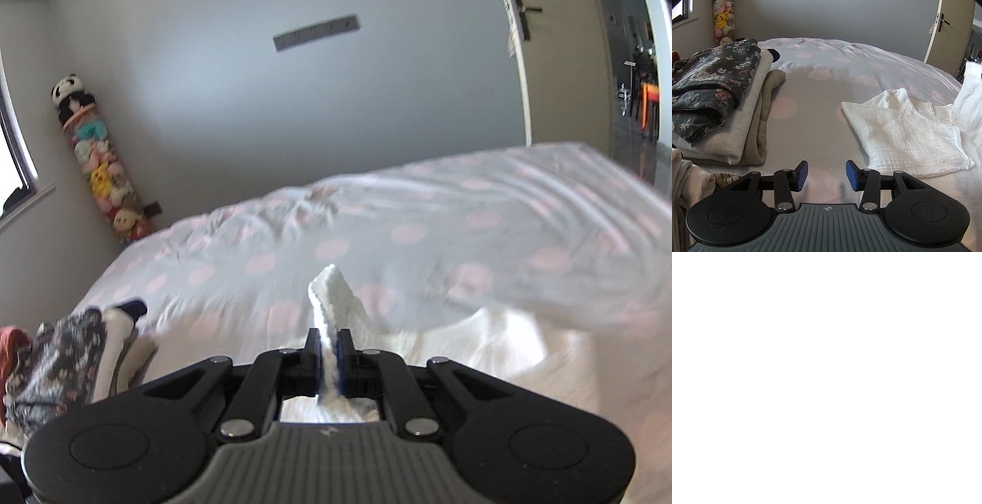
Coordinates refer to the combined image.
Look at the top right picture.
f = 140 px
> How far does the camera sit from the bed at (827, 108), in centimeters? Reply in plain English.
Depth: 30.7 cm.
> How far is the point at (831, 13) from me, looking through this camera, in centimeters? Reply in plain English.
119.2 cm.
> I want to know how far the point at (743, 31) is from the bed at (827, 108). Give it in centimeters. Reply in plain English.
About 186.1 cm.
> Tell me if the point at (934, 103) is beyond 90 cm from the camera. Answer yes or no.
No
> If you stretched a string from the point at (911, 148) straight to the point at (887, 122), how long would it be, in centimeters? Reply in plain English.
About 7.3 cm apart.
